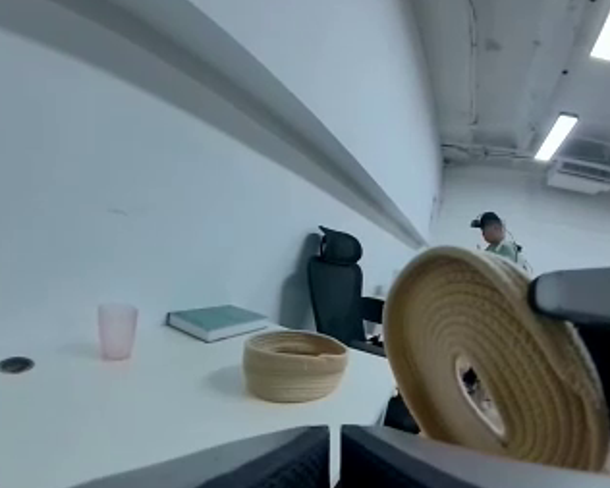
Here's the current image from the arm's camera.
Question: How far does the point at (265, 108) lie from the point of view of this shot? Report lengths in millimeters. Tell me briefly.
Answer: About 990 mm.

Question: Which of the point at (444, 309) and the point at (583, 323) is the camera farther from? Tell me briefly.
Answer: The point at (444, 309) is deeper.

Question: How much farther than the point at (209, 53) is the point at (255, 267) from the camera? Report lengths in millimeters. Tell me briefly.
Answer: Looks like 396 mm.

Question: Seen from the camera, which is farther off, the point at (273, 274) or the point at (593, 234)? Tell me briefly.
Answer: The point at (593, 234).

